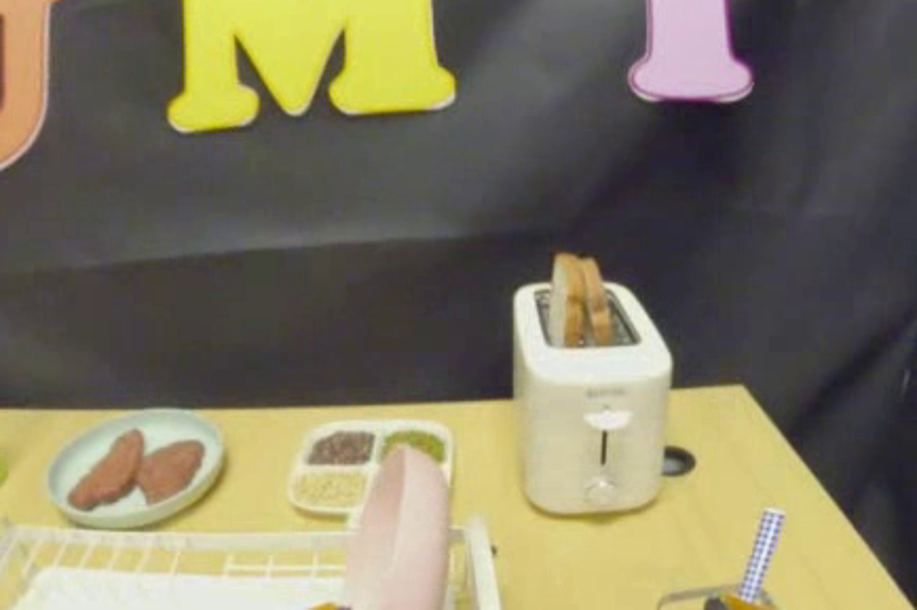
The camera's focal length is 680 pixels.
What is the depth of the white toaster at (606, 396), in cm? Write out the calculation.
True size ≈ 12.7 cm
Edge pixels: (516, 400), (666, 395)
Apparent size = sqrt((666 - 516)^2 + (400 - 395)^2) = 150 px
Distance = focal length * true size / apparent size = 680 * 12.7 / 150 = 57.6 cm
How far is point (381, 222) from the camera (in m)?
0.810
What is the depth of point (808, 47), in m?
0.782
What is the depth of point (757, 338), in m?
0.969
